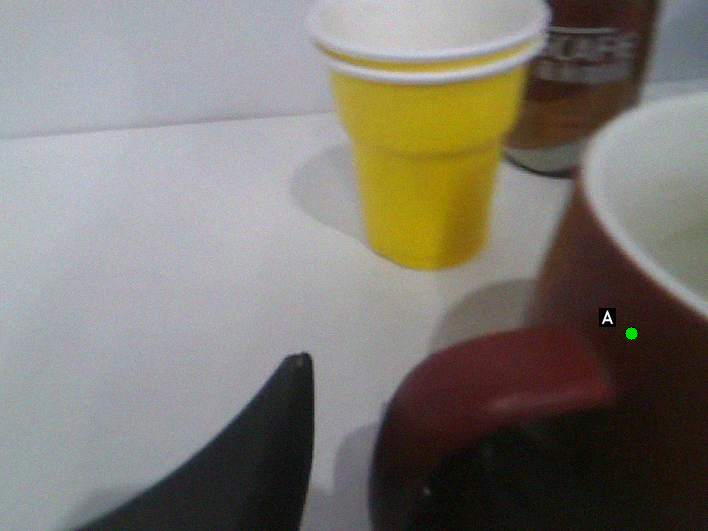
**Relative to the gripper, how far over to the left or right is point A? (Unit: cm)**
3.8 right

